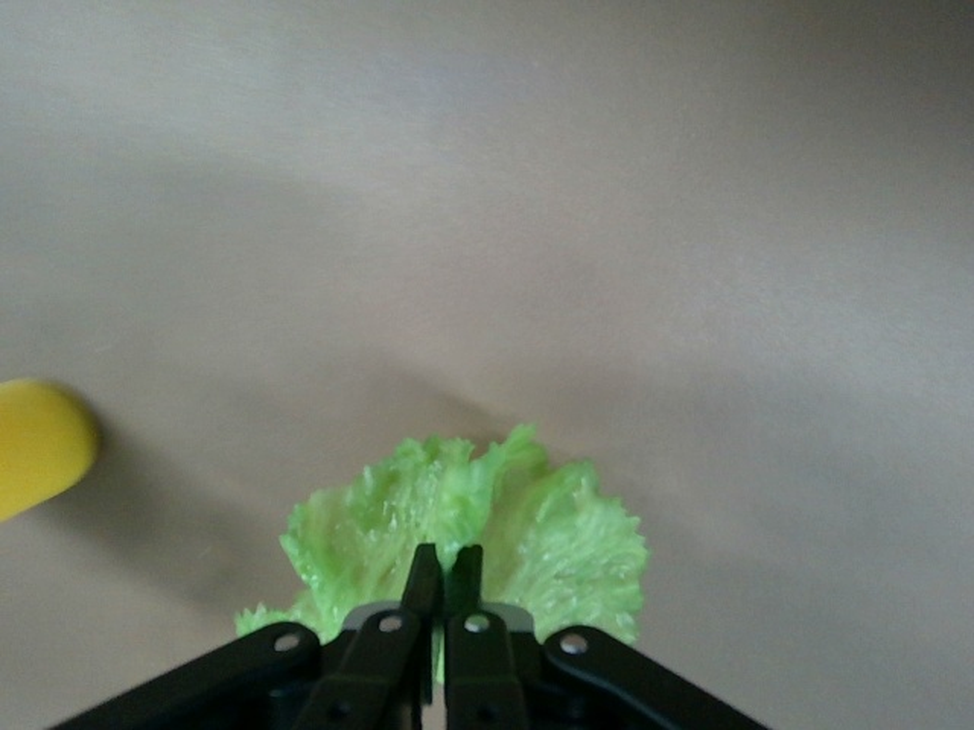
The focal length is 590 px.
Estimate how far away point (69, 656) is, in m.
0.24
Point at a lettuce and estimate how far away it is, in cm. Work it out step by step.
Location: (566, 555)
Opposite edges: (286, 533), (638, 533)
Size in pixels = 638 − 286 = 352 px
Physical size ≈ 11.2 cm
Depth = focal length × physical size ÷ size in pixels = 590 × 11.2 ÷ 352 = 18.8 cm
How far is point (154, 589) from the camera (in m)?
0.23
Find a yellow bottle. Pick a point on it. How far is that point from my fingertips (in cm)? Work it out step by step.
Where the fingertips would meet: pixel (452, 581), depth ≈ 16.4 cm
Yellow bottle: pixel (49, 432), depth ≈ 21.2 cm
Ahead = object depth − fingertip depth = 21.2 − 16.4 = 4.8 cm
Right of the fingertips ≈ -15.0 cm
Down from the fingertips ≈ -3.6 cm
Distance = √(ahead² + right² + down²) = √(4.8² + (-15.0)² + (-3.6)²) = 16.2 cm
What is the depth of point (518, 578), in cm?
17.6
